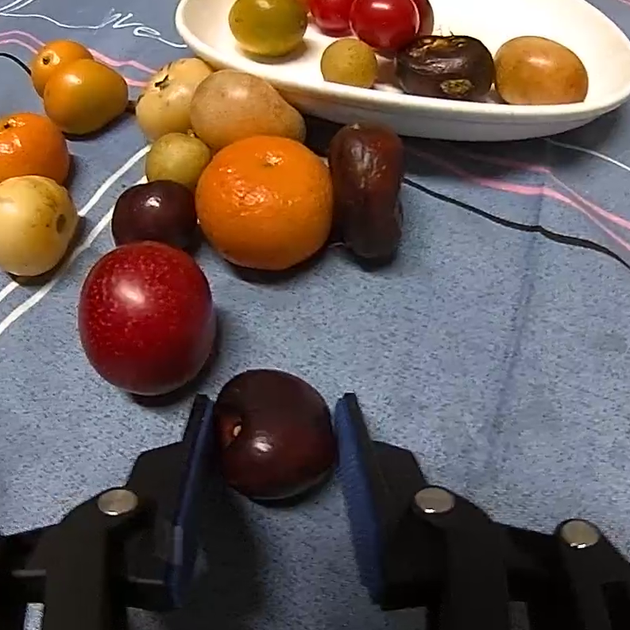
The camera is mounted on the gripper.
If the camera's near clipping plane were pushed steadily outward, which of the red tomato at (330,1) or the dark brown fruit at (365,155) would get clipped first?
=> the dark brown fruit
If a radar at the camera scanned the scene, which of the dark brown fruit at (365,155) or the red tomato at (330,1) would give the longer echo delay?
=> the red tomato
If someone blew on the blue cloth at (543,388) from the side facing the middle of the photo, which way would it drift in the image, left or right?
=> right
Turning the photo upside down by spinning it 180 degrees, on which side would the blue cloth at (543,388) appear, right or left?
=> left
